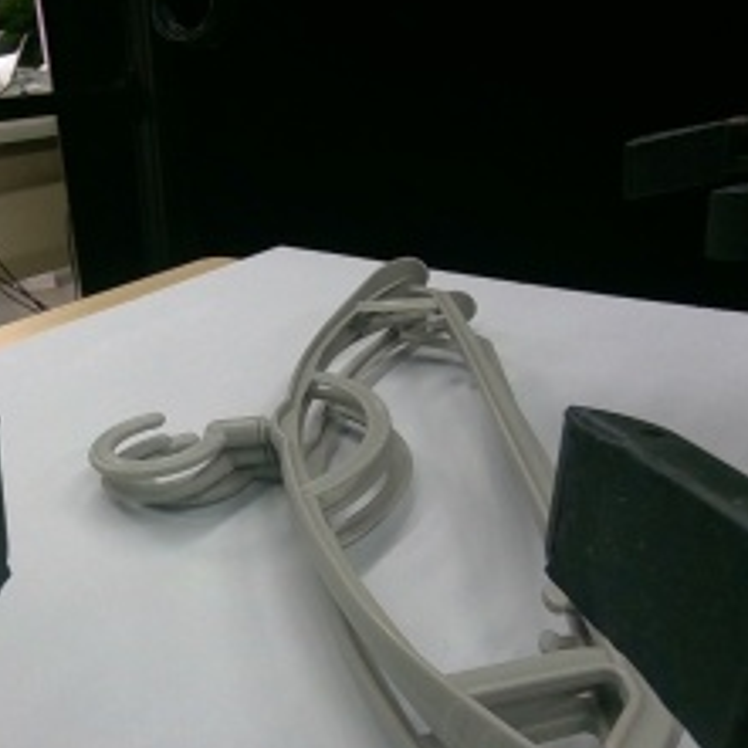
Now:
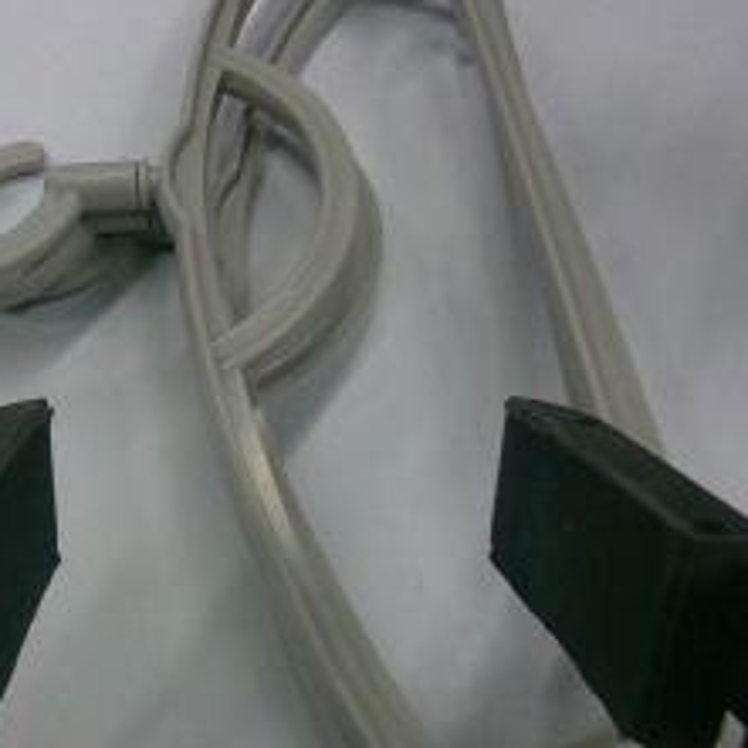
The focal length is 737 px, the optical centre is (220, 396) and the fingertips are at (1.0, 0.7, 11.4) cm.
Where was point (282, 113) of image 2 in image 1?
[345, 398]
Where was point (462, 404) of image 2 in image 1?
[478, 558]
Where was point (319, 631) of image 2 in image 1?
[370, 648]
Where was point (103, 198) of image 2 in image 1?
[238, 435]
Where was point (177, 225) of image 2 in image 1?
[281, 441]
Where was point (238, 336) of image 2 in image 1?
[317, 483]
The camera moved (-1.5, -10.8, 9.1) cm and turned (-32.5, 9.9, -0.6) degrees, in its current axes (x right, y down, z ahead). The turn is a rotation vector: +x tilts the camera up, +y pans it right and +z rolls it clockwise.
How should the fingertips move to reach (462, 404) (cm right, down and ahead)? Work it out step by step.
Match in image 1: (478, 558)
Lens distortion: small
Without the rotation = (478, 558) rotated by (32.5, -9.9, 0.6) degrees = (346, 130)
Shift in y = 130 - 404 = -274 px
Pixels from centre = 130 - 396 = -266 px
Depth = (focal length × move down - pixels from centre × move ahead) / shift = (737 × (-10.8) - (-266) × 9.1) / (-274) = (-7959.6 - (-2420.6)) / (-274) = -5539 / (-274) = 20.2 cm
Right of the camera = (x - centre x) × depth / focal length = (462 - 220) × 20.2 / 737 = 6.6 cm
Down from the camera = (y - centre y) × depth / focal length = (404 - 396) × 20.2 / 737 = 0.2 cm
From the fingertips = (right, down, depth) - fingertips = (6.6, 0.2, 20.2) - (1.0, 0.7, 11.4) = (5.6, -0.5, 8.8) cm
Between the fingers? no
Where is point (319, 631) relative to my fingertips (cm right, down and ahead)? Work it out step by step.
Match in image 1: (370, 648)
Lens distortion: small
Without the rotation = (370, 648) rotated by (32.5, -9.9, 0.6) degrees = (235, 217)
Shift in y = 217 - 631 = -414 px
Pixels from centre = 217 - 396 = -179 px
Depth = (focal length × move down - pixels from centre × move ahead) / shift = (737 × (-10.8) - (-179) × 9.1) / (-414) = (-7959.6 - (-1628.9)) / (-414) = -6330.7 / (-414) = 15.3 cm
Right of the camera = (x - centre x) × depth / focal length = (319 - 220) × 15.3 / 737 = 2.1 cm
Down from the camera = (y - centre y) × depth / focal length = (631 - 396) × 15.3 / 737 = 4.9 cm
From the fingertips = (right, down, depth) - fingertips = (2.1, 4.9, 15.3) - (1.0, 0.7, 11.4) = (1.1, 4.2, 3.9) cm
Between the fingers? no
